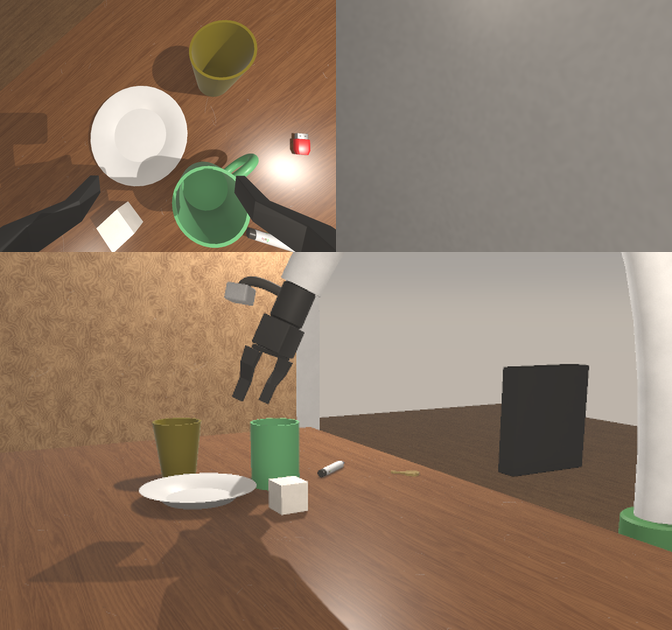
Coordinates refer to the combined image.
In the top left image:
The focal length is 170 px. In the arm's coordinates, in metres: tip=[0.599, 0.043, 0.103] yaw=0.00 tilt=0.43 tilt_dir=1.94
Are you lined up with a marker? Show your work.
Marker: pixel (266, 239)
Spot straight below the gripper: (181, 169)
Error right in the image ≈ 0.107 m
Error up in the image ≈ -0.082 m
Image right, in the arm's axes = (cos(yaw), sin(yaw)) = (cos(0.00), sin(0.00)) = (1.000, 0.000)
Image up, in the arm's axes = (-sin(yaw), cos(yaw)) = (0.000, 1.000)
Move = error right × image right + error up × image up = 0.107 × (1.000, 0.000) + (-0.082) × (0.000, 1.000) = (0.107, -0.082) m
New position = tip + move = (0.599, 0.043) + (0.107, -0.082) = (0.706, -0.039) m
Length of the move = √(0.107² + (-0.082)²) = 0.135 m
Lined up (within 0.02 m)? 0.135 ≥ 0.02, so no
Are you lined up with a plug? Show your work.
Plug: pixel (301, 144)
Spot straight below the gripper: (181, 169)
Error right in the image ≈ 0.163 m
Error up in the image ≈ 0.037 m
Image right, in the arm's axes = (cos(yaw), sin(yaw)) = (cos(0.00), sin(0.00)) = (1.000, 0.000)
Image up, in the arm's axes = (-sin(yaw), cos(yaw)) = (0.000, 1.000)
Move = error right × image right + error up × image up = 0.163 × (1.000, 0.000) + 0.037 × (0.000, 1.000) = (0.163, 0.037) m
New position = tip + move = (0.599, 0.043) + (0.163, 0.037) = (0.762, 0.080) m
Length of the move = √(0.163² + 0.037²) = 0.167 m
Lined up (within 0.02 m)? 0.167 ≥ 0.02, so no
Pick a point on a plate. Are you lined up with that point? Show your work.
Plate: pixel (138, 136)
Spot straight below the gripper: (181, 169)
Error right in the image ≈ -0.067 m
Error up in the image ≈ 0.052 m
Image right, in the arm's axes = (cos(yaw), sin(yaw)) = (cos(0.00), sin(0.00)) = (1.000, 0.000)
Image up, in the arm's axes = (-sin(yaw), cos(yaw)) = (0.000, 1.000)
Move = error right × image right + error up × image up = -0.067 × (1.000, 0.000) + 0.052 × (0.000, 1.000) = (-0.067, 0.052) m
New position = tip + move = (0.599, 0.043) + (-0.067, 0.052) = (0.532, 0.095) m
Length of the move = √((-0.067)² + 0.052²) = 0.085 m
Lined up (within 0.02 m)? 0.085 ≥ 0.02, so no
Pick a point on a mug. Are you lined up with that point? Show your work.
Mug: pixel (212, 202)
Spot straight below the gripper: (181, 169)
Error right in the image ≈ 0.044 m
Error up in the image ≈ -0.044 m
Image right, in the arm's axes = (cos(yaw), sin(yaw)) = (cos(0.00), sin(0.00)) = (1.000, 0.000)
Image up, in the arm's axes = (-sin(yaw), cos(yaw)) = (0.000, 1.000)
Move = error right × image right + error up × image up = 0.044 × (1.000, 0.000) + (-0.044) × (0.000, 1.000) = (0.044, -0.044) m
New position = tip + move = (0.599, 0.043) + (0.044, -0.044) = (0.643, -0.001) m
Length of the move = √(0.044² + (-0.044)²) = 0.062 m
Lined up (within 0.02 m)? 0.062 ≥ 0.02, so no
